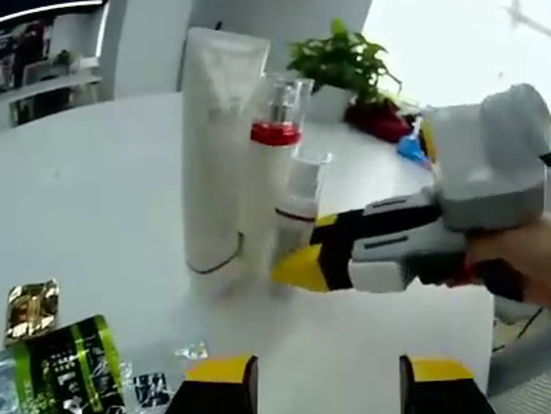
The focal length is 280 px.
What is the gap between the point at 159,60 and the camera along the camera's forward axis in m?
2.277

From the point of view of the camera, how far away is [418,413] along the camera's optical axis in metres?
0.057

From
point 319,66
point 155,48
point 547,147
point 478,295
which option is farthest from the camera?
point 155,48

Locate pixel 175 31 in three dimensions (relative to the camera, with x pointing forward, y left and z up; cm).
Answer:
(220.8, 103.6, 171.1)

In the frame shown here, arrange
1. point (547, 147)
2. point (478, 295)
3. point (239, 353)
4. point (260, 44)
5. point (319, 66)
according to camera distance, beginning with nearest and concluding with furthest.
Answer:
point (547, 147), point (260, 44), point (239, 353), point (478, 295), point (319, 66)

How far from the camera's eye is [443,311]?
23.0 centimetres

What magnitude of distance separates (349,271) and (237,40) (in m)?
0.145

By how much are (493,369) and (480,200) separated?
0.635 ft

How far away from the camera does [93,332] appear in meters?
0.159

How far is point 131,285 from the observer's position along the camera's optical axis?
0.209 m

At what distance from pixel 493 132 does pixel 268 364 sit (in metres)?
0.192

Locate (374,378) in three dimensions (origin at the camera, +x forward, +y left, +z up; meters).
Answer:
(0.165, -0.068, -0.123)

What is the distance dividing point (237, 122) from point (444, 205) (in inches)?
4.85

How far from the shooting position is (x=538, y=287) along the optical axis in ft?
0.337

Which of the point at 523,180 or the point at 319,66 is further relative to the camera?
the point at 319,66

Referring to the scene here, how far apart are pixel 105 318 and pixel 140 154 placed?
0.337m

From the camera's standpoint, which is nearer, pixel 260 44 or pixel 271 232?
pixel 260 44

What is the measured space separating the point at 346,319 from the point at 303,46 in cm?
92.2

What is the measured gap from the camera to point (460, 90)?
1645 mm

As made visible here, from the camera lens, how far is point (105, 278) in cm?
20.8

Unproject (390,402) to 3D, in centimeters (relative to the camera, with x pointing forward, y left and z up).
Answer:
(14.7, -7.5, -13.5)

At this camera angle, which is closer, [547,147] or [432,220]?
[547,147]

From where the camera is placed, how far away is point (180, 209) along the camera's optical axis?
1.038ft
